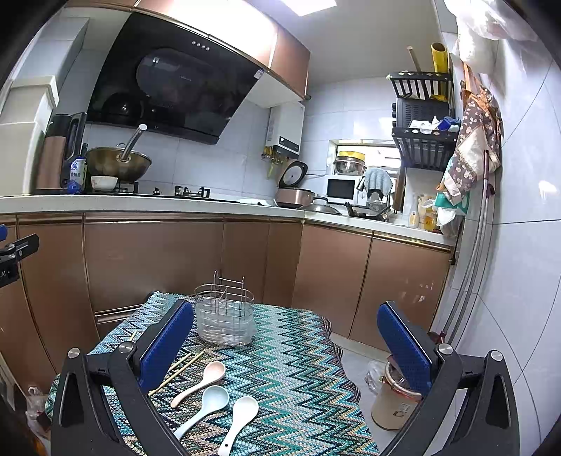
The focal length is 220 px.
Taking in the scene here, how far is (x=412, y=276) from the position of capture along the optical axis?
0.967 meters

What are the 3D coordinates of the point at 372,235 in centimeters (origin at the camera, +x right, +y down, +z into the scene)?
(46.7, -1.7, 109.9)

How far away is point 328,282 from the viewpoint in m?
1.264

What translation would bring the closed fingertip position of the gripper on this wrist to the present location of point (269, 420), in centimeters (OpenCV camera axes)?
(-2.9, 27.4, 14.3)

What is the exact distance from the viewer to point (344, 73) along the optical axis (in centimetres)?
156.2

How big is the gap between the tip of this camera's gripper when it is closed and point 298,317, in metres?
0.593

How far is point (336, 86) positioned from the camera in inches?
67.74

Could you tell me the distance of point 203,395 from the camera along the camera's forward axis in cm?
28.7

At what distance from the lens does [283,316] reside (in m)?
0.673

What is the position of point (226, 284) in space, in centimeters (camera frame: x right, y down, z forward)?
(-26.9, 20.7, 94.9)

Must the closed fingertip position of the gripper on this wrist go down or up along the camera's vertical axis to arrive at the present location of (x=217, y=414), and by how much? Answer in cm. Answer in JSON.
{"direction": "down", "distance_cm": 26.4}

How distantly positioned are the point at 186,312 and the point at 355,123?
6.593ft

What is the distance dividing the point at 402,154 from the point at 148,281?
1.529 metres

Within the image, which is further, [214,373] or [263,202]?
[263,202]

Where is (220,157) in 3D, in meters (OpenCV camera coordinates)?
(-0.462, -0.579, 1.417)

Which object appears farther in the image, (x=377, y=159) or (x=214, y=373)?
(x=377, y=159)

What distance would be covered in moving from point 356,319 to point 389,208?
79.8cm

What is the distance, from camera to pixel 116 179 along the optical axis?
58.8 centimetres

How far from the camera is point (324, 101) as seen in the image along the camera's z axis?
5.939ft

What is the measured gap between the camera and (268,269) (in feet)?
3.857

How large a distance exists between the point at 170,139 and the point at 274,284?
3.590ft

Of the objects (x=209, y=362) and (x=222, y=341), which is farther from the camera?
(x=222, y=341)

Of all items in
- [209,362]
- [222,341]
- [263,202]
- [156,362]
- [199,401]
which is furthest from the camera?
[263,202]

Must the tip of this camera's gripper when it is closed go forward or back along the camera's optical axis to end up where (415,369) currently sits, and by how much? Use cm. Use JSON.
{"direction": "back", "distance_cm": 6.0}

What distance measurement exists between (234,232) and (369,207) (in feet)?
3.631

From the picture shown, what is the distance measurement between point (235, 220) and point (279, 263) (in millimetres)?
432

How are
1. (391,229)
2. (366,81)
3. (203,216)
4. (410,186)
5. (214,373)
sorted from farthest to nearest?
(366,81) → (410,186) → (391,229) → (203,216) → (214,373)
